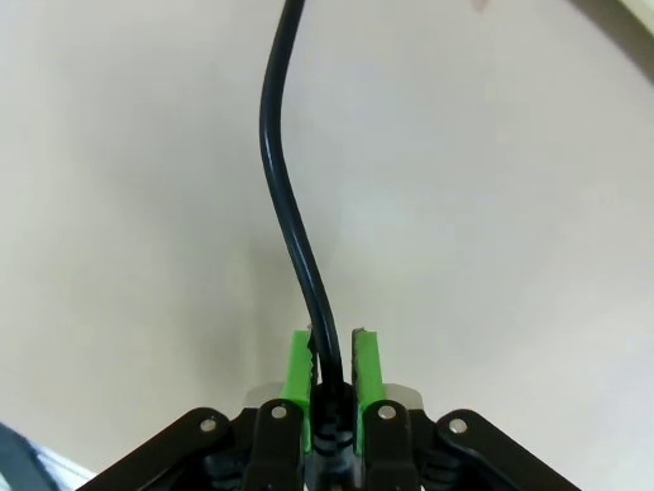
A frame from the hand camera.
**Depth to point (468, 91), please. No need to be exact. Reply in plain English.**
It's about 223mm away.

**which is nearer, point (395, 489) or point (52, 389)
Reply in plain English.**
It's point (395, 489).

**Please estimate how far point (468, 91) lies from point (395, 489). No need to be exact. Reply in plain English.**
It's about 201mm.

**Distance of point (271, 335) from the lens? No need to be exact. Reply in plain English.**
236mm.

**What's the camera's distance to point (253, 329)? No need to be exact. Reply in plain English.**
Depth: 234mm.

